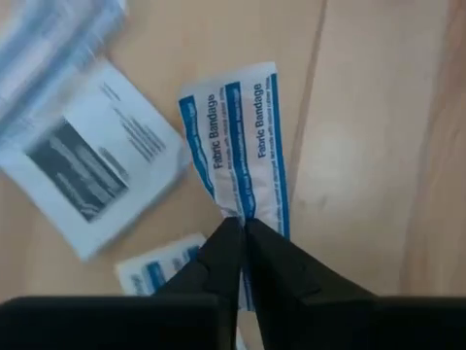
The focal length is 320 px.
To guard the white antiseptic towelette packet seen at column 97, row 168 against a sideways collision with the narrow strip packet seen at column 242, row 145, on which side of the white antiseptic towelette packet seen at column 97, row 168 should a bumper go, right or left?
Right
Turned upside down by a half turn, would the image show the white antiseptic towelette packet seen at column 97, row 168 in its right half?
Yes
